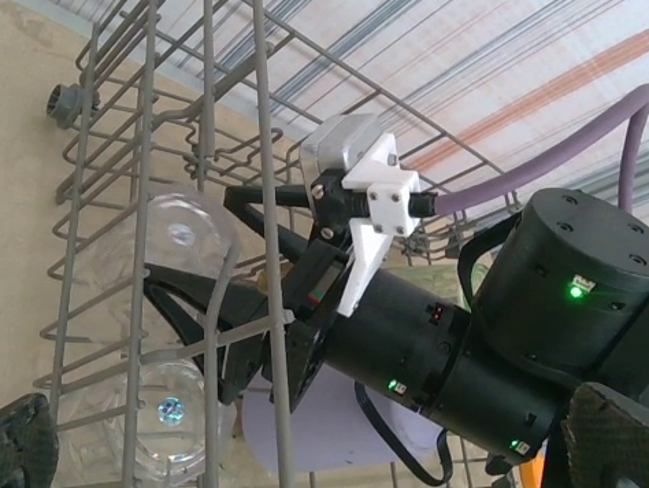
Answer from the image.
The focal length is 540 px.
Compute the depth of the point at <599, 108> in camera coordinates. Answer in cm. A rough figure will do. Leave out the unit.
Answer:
73
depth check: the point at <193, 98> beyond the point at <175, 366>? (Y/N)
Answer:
Y.
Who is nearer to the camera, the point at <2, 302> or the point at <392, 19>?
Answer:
point at <2, 302>
